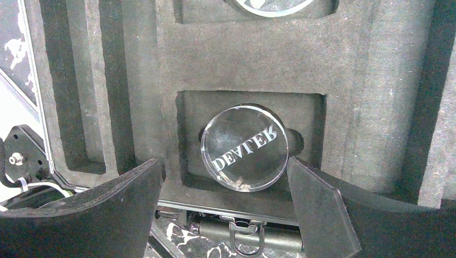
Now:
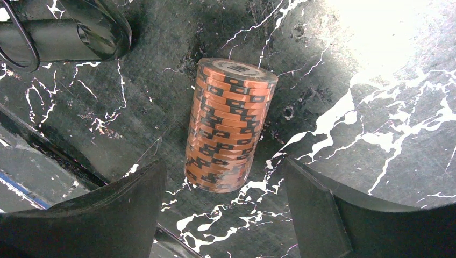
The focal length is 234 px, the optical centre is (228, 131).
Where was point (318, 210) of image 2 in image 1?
on the gripper
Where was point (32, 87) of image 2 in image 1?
[217, 247]
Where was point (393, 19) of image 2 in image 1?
out of view
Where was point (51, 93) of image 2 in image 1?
[231, 254]
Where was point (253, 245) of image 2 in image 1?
out of view
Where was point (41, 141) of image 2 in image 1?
out of view
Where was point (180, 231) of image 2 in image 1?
out of view
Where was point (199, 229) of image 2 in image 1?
out of view
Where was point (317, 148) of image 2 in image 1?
out of view
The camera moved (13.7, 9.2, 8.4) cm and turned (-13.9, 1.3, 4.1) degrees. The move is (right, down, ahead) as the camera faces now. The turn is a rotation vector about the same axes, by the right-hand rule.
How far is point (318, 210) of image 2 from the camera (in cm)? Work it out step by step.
Same point in image 1: it moves with the camera, so can't triangulate
Estimated depth: about 9.0 cm
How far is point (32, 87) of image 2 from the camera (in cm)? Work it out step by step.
Same point in image 1: (217, 247)
Lens distortion: small
Without the rotation = (217, 247) rotated by (13.9, -1.3, -4.1) degrees = (218, 183)
Parallax in x = 218 - 32 = 186 px
Pixels from centre = 218 - 228 = -10 px
Depth = (focal length * move right - pixels from centre * move ahead) / parallax = (234 * 13.7 - (-10) * 8.4) / 186 = (3205.8 - (-84)) / 186 = 3289.8 / 186 = 17.7 cm
